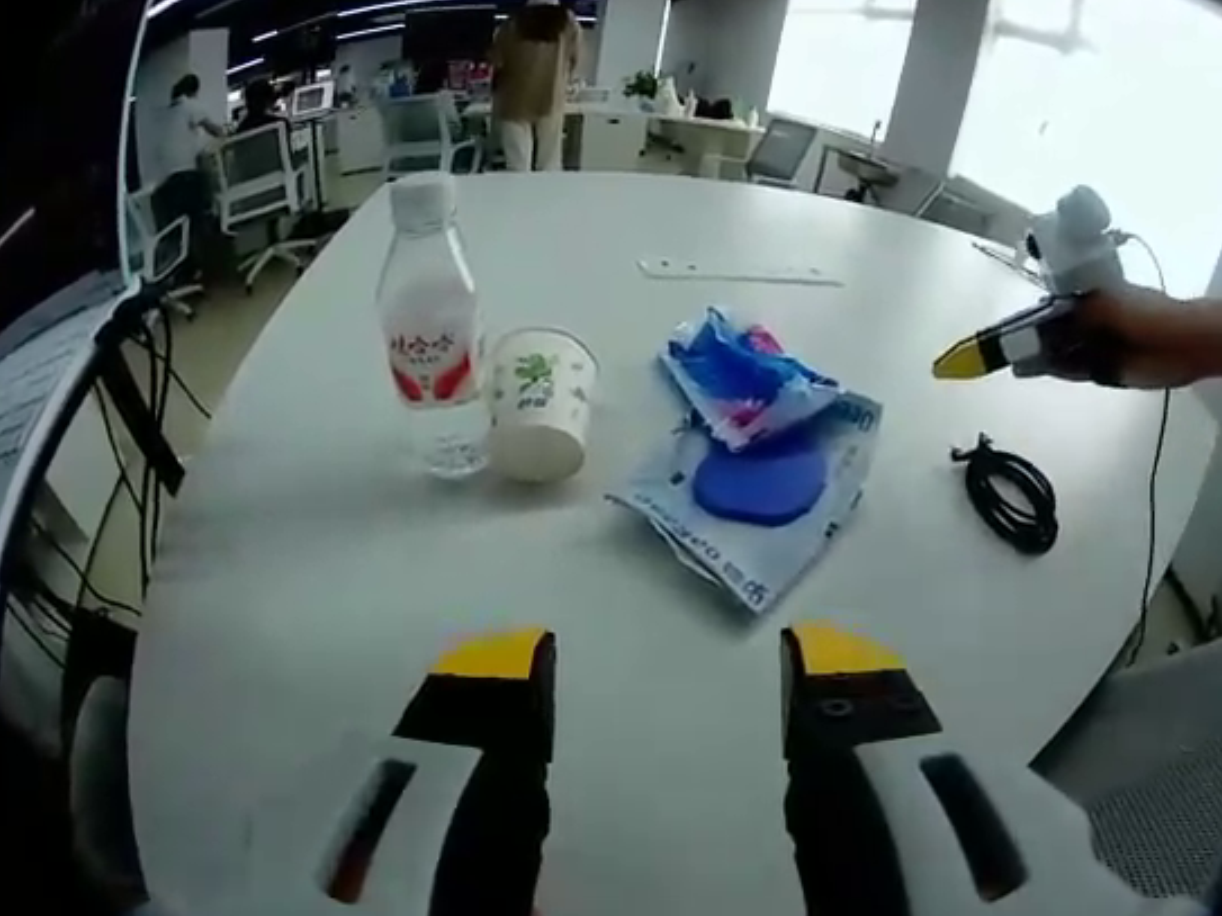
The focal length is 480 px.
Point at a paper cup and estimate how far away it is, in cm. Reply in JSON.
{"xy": [536, 412], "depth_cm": 24.9}
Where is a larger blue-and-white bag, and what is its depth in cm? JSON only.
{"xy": [750, 500], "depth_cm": 28.1}
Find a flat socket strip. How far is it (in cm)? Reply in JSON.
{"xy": [732, 277], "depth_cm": 56.3}
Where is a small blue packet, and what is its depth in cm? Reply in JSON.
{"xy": [741, 388], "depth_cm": 33.8}
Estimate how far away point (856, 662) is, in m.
0.085
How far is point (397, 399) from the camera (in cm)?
31.5
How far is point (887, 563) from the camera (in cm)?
26.8
